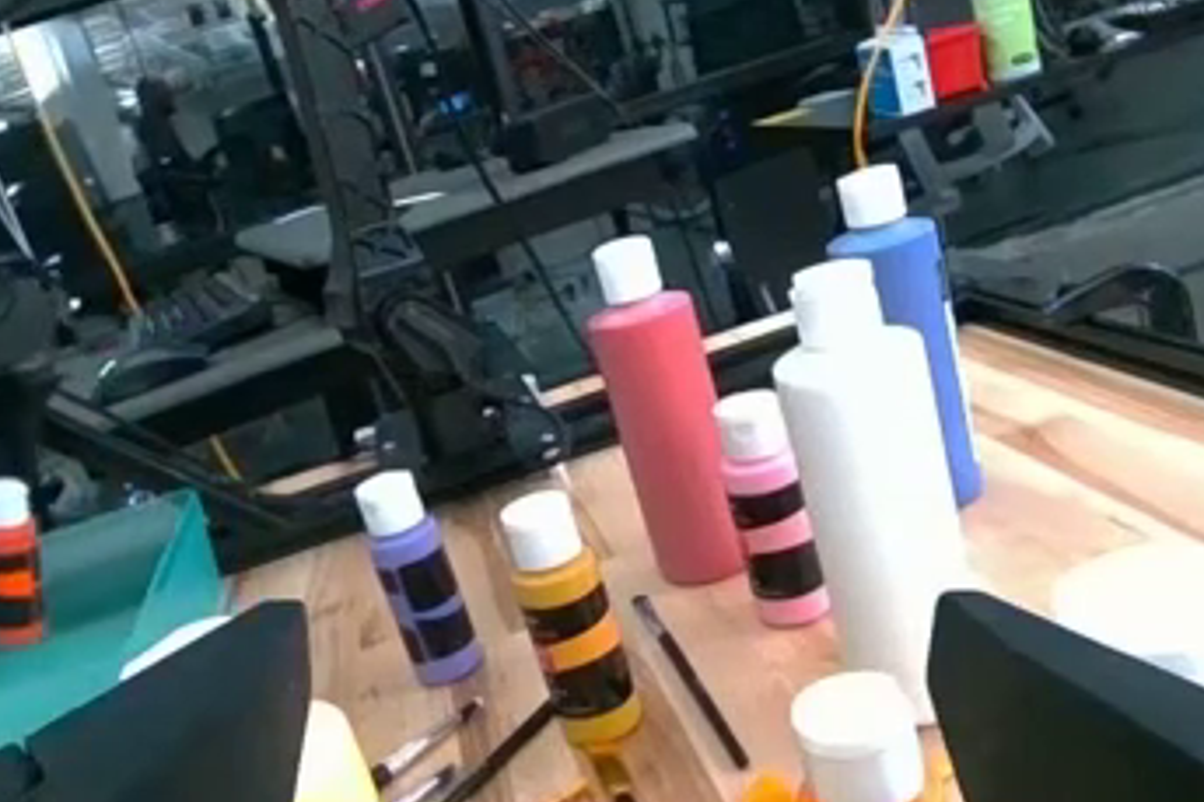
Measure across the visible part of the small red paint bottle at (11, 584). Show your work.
Real span ~ 10.1 cm
Edge pixels: (6, 477), (15, 645)
Span in the image = sqrt((15 - 6)**2 + (645 - 477)**2) = 168 px
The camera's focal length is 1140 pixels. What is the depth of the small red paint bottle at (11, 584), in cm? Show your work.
Depth = focal length * real span / span in the image = 1140 * 10.1 / 168 = 68.5 cm
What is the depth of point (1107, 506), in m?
0.506
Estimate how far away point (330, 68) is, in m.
0.697
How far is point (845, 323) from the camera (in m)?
0.366
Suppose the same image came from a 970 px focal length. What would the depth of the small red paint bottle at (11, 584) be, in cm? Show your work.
Depth = focal length * real span / span in the image = 970 * 10.1 / 168 = 58.3 cm
